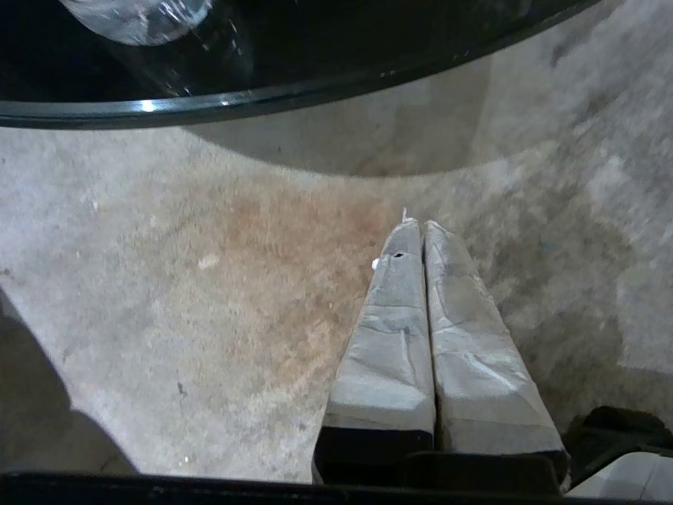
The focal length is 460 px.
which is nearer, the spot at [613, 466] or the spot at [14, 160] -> The spot at [613, 466].
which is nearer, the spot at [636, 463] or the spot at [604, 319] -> The spot at [636, 463].
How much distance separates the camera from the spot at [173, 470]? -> Around 59.7cm.
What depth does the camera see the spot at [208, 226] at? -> Around 63.7cm.
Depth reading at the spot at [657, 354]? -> Around 59.1cm.
